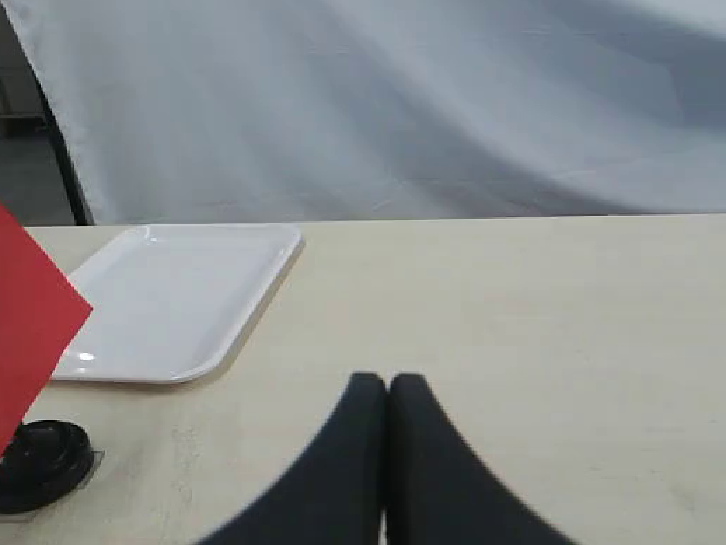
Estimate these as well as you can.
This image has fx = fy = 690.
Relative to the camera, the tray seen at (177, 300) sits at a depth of 61.2 cm.
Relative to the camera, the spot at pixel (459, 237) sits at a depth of 67.3 cm.
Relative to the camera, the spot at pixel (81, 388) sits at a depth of 50.9 cm.
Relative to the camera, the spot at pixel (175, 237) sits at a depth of 73.3 cm.
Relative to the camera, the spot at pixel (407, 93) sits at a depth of 119.3 cm.
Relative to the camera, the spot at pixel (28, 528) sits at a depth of 39.6 cm.
